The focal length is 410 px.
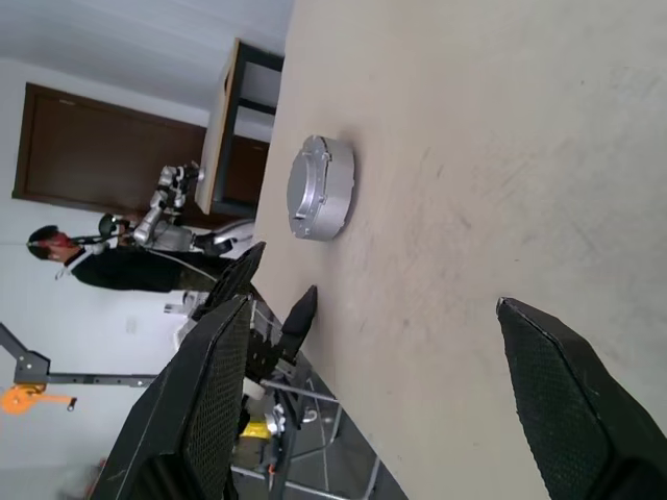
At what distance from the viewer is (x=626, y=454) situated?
6.1cm

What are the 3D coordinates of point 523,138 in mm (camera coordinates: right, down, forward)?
(89, -51, 192)

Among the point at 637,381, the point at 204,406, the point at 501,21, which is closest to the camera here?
the point at 204,406

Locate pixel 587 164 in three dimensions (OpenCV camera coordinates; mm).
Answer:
(100, -33, 161)

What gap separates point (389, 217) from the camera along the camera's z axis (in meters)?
0.311

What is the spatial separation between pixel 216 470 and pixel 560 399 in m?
0.064

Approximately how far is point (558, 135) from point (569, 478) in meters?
0.147

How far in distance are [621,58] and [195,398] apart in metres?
0.182

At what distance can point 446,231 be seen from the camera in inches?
9.46

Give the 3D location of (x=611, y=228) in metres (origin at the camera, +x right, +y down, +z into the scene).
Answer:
(0.102, -0.007, 0.150)

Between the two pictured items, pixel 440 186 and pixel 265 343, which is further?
pixel 265 343

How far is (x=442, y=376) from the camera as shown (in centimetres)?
22.7

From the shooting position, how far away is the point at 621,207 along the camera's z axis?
5.81 inches

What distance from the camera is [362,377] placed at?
31.7cm

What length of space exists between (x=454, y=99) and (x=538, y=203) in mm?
99

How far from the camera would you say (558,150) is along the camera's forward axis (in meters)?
0.174

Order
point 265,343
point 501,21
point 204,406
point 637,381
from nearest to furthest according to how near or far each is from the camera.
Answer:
point 204,406 < point 637,381 < point 501,21 < point 265,343

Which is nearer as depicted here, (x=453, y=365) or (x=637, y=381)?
(x=637, y=381)

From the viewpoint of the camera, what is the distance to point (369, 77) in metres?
0.387

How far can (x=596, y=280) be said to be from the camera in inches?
6.06

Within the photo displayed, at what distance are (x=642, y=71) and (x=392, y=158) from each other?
18.4 centimetres

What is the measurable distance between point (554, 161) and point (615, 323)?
70 mm
